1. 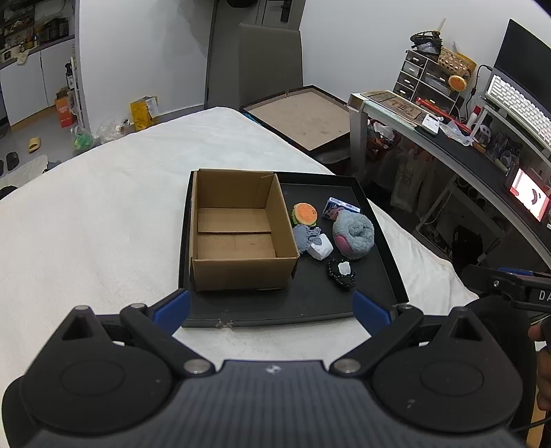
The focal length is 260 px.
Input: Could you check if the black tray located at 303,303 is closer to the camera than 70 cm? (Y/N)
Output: Y
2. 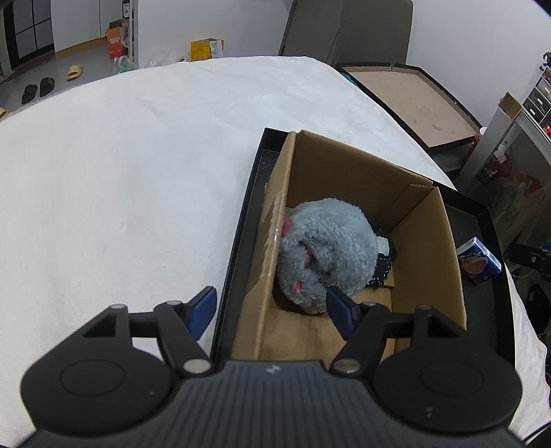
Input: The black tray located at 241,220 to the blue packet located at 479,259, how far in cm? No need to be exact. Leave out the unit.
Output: 31
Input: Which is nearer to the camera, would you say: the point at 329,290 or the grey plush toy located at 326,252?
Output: point at 329,290
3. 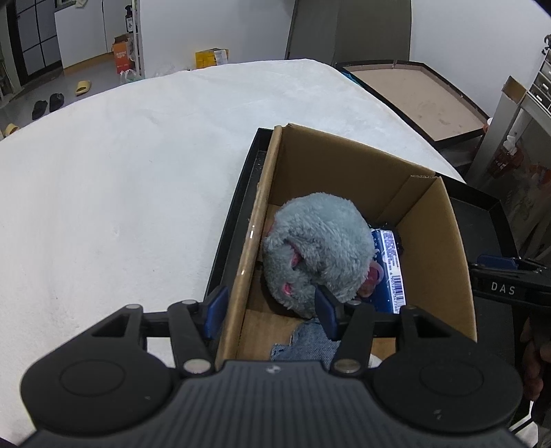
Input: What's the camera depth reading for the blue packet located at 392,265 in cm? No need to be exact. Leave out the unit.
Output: 18
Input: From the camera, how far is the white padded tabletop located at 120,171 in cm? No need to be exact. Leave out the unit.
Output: 29
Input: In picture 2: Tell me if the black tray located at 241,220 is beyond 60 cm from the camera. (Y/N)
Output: N
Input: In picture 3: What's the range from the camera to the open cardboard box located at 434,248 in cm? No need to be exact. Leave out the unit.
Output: 18
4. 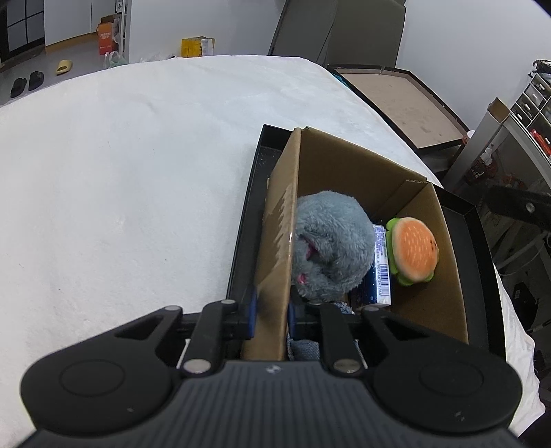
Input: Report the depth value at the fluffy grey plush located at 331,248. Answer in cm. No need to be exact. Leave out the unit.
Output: 17
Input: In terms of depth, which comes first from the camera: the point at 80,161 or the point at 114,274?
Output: point at 114,274
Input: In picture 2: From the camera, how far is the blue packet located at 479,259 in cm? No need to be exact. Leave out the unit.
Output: 26
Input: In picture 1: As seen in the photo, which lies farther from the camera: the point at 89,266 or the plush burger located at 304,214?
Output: plush burger located at 304,214
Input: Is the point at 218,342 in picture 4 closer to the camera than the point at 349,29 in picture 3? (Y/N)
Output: Y
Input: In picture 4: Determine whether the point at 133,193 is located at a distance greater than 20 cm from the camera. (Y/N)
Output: Y
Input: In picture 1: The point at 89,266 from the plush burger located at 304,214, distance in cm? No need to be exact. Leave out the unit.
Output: 44
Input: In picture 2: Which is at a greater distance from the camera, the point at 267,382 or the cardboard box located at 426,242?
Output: cardboard box located at 426,242
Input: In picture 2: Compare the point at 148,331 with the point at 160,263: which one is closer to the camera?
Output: point at 148,331
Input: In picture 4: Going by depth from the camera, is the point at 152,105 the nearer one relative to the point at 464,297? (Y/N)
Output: N
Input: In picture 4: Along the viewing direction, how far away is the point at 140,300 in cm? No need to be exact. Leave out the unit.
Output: 19
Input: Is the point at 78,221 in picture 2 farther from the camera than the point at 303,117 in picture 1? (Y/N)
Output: N
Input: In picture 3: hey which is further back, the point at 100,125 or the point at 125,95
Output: point at 125,95
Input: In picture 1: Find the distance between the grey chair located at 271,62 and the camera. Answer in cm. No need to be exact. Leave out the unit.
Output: 93
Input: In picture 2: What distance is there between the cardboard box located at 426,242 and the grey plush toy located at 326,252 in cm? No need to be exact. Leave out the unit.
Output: 12
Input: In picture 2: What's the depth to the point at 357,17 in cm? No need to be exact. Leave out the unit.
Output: 54
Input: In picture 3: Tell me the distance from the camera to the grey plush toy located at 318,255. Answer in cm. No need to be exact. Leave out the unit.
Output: 15
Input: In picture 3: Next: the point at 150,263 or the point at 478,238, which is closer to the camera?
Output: point at 150,263
